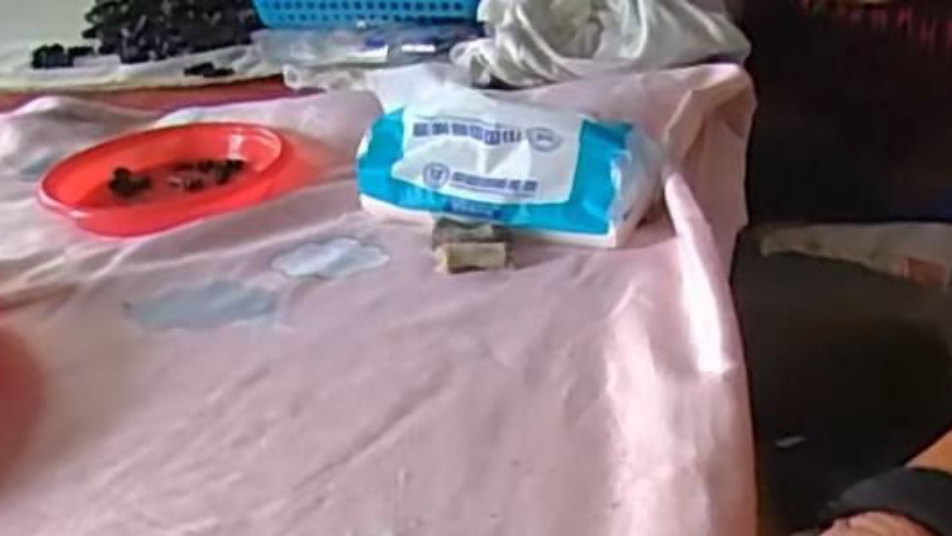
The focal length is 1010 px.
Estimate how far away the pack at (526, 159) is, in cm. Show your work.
Edges: (360, 142), (660, 188)
True span ~ 16.9 cm
Apparent span = sqrt((660 - 360)**2 + (188 - 142)**2) = 304 px
Distance = focal length * true span / apparent span = 1010 * 16.9 / 304 = 56.1 cm
